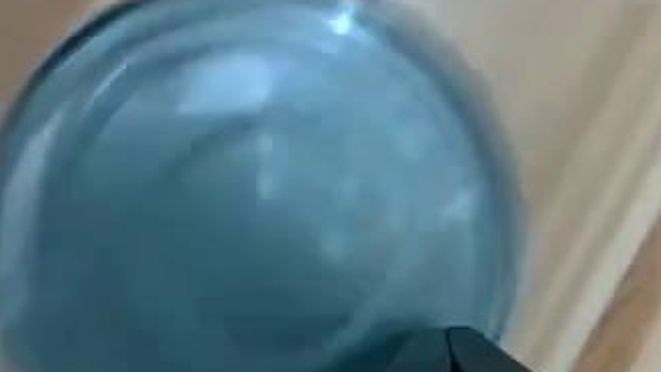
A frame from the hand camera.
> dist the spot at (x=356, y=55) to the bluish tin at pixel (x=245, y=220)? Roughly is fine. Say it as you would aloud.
thirty-nine millimetres
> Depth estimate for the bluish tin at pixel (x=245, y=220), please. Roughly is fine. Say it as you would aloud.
one hundred twenty-five millimetres
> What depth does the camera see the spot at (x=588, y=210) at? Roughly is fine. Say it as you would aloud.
one hundred fifty-one millimetres
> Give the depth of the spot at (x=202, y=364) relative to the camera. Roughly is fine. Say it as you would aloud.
one hundred twenty-four millimetres
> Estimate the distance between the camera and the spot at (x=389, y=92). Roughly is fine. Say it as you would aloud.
one hundred thirty-four millimetres
